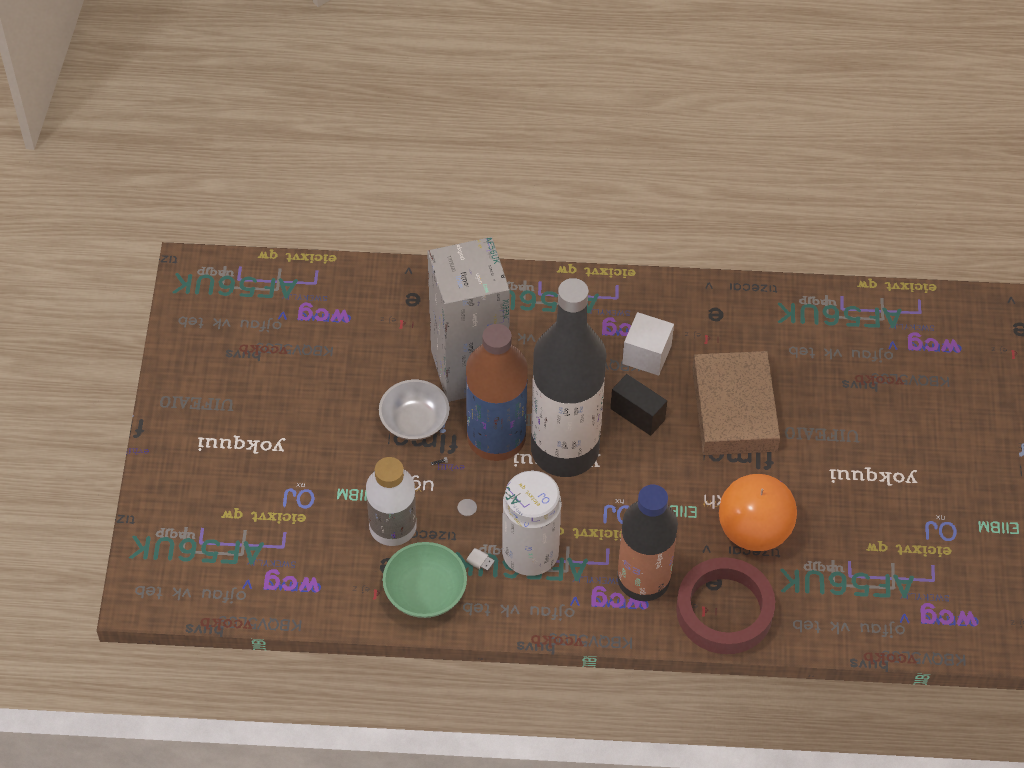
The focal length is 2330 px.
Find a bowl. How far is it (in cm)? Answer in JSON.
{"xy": [424, 579], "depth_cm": 248.9}
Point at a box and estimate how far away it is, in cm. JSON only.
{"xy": [735, 403], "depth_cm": 258.3}
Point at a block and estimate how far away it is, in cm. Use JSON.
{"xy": [638, 404], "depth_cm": 256.7}
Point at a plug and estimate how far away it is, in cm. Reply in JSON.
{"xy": [480, 560], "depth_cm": 249.7}
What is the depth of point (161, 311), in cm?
268.1
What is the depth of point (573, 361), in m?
2.393
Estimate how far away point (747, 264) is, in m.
3.599
